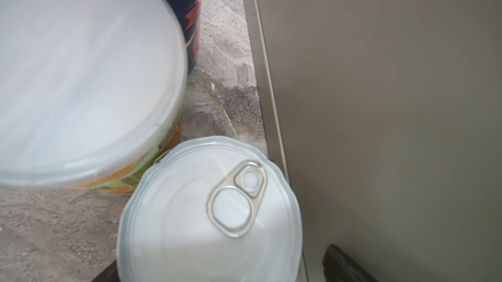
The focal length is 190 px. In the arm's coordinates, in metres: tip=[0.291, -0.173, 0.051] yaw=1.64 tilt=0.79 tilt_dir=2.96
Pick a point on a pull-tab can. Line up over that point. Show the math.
Pull-tab can: pixel (209, 224)
Going straight down, the gripper lands at: (229, 259)
Error right in the picture ≈ -0.014 m
Error up in the picture ≈ 0.017 m
Picture right, in the arm's axes = (cos(yaw), sin(yaw)) = (cos(1.64), sin(1.64)) = (-0.069, 0.998)
Picture up, in the arm's axes = (-sin(yaw), cos(yaw)) = (-0.998, -0.069)
Move = error right × picture right + error up × picture up = -0.014 × (-0.069, 0.998) + 0.017 × (-0.998, -0.069) = (-0.016, -0.015) m
New position = tip + move = (0.291, -0.173) + (-0.016, -0.015) = (0.275, -0.188) m
Distance to move = √((-0.016)² + (-0.015)²) = 0.022 m
Already lined up (within 0.02 m)? 0.022 ≥ 0.02, so no
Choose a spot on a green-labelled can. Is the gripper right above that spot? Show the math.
Green-labelled can: pixel (68, 78)
Going straight down, the gripper lands at: (229, 259)
Error right in the picture ≈ -0.058 m
Error up in the picture ≈ 0.055 m
Picture right, in the arm's axes = (cos(yaw), sin(yaw)) = (cos(1.64), sin(1.64)) = (-0.069, 0.998)
Picture up, in the arm's axes = (-sin(yaw), cos(yaw)) = (-0.998, -0.069)
Move = error right × picture right + error up × picture up = -0.058 × (-0.069, 0.998) + 0.055 × (-0.998, -0.069) = (-0.051, -0.062) m
New position = tip + move = (0.291, -0.173) + (-0.051, -0.062) = (0.240, -0.235) m
Distance to move = √((-0.051)² + (-0.062)²) = 0.080 m
Lined up (within 0.02 m)? 0.080 ≥ 0.02, so no
